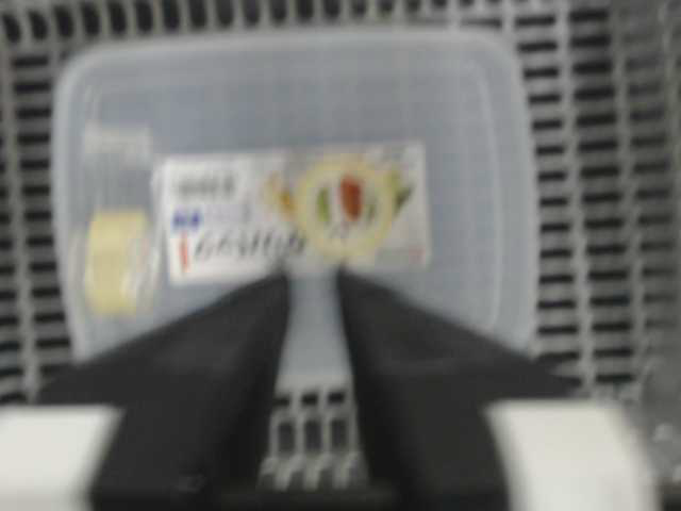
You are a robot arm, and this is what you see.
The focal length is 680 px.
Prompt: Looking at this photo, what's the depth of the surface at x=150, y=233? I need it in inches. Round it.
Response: 11 in

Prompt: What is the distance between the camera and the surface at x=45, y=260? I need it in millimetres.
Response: 319 mm

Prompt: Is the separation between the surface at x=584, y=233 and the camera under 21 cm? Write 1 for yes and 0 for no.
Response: 0

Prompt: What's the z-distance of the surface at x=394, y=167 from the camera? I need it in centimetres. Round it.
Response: 30 cm

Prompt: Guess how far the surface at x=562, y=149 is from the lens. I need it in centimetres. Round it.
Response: 36 cm

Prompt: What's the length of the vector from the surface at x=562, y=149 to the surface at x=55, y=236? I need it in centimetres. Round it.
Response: 26 cm

